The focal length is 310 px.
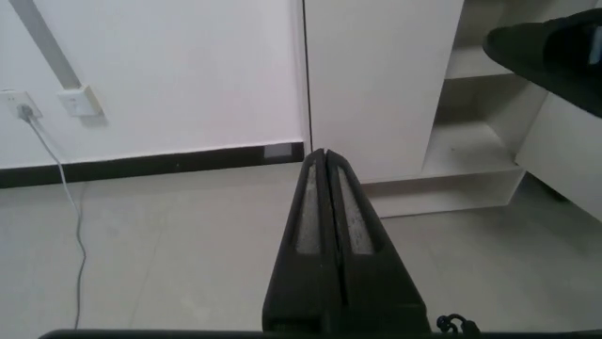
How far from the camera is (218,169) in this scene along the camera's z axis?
0.814 m

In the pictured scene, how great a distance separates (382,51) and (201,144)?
518 millimetres

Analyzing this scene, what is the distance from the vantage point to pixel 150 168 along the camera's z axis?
0.802 m

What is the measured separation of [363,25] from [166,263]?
0.576m

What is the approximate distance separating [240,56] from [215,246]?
410mm

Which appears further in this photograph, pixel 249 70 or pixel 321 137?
pixel 249 70

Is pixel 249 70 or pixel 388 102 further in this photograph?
pixel 249 70

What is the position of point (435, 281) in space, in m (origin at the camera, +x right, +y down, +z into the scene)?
(0.259, 0.204, 0.578)

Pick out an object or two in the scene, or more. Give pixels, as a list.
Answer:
- black slippers (551, 42)

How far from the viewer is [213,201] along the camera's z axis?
74.5 cm

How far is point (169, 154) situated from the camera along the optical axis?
0.785 meters

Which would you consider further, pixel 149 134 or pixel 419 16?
pixel 149 134

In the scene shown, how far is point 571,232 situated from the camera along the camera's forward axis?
64.1 centimetres

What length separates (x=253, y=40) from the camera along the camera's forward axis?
0.633m

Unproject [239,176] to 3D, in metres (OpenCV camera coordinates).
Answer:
(-0.157, 0.006, 0.796)

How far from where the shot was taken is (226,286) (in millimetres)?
591

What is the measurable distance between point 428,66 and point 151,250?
25.30 inches

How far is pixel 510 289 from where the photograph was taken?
55.9 cm
